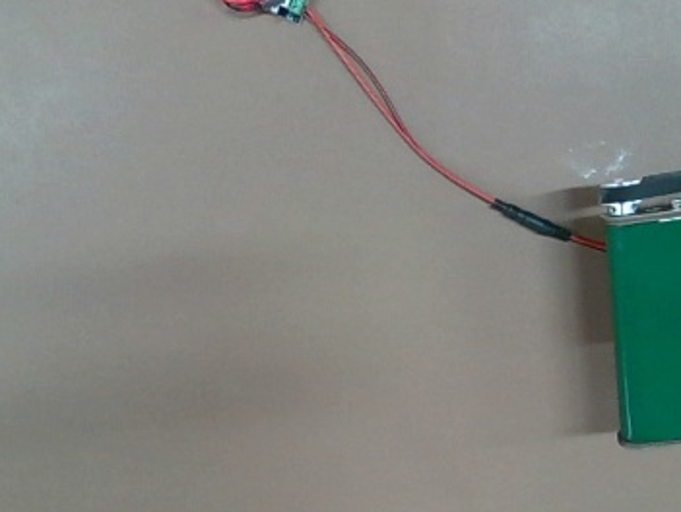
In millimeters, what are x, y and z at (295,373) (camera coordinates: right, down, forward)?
(-34, 91, 580)

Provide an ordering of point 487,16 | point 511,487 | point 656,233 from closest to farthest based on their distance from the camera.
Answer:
point 656,233 < point 487,16 < point 511,487

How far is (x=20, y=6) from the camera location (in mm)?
544

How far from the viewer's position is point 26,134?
1.843 feet

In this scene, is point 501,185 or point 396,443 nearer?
point 501,185

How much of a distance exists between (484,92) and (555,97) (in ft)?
0.164

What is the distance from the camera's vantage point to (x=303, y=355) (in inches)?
22.72

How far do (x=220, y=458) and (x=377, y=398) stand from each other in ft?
0.448

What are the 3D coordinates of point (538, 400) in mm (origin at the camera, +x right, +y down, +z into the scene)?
(151, 110, 569)

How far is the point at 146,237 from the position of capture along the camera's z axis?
0.569 meters

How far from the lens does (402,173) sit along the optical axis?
0.545m

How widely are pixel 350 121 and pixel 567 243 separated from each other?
0.591ft

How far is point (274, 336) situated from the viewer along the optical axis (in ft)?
1.889

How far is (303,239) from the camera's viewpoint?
56.0 centimetres

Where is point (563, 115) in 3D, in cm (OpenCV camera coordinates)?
(15.6, -9.9, 52.8)

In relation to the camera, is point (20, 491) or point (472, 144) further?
point (20, 491)

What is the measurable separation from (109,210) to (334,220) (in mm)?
170

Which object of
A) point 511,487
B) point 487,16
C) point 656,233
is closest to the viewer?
point 656,233

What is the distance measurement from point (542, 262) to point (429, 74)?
0.519 feet

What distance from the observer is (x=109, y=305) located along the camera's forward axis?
0.582 metres

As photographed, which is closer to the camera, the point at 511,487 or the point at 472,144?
the point at 472,144

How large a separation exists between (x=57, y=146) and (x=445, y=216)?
29.2 centimetres

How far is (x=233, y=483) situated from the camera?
60.2cm
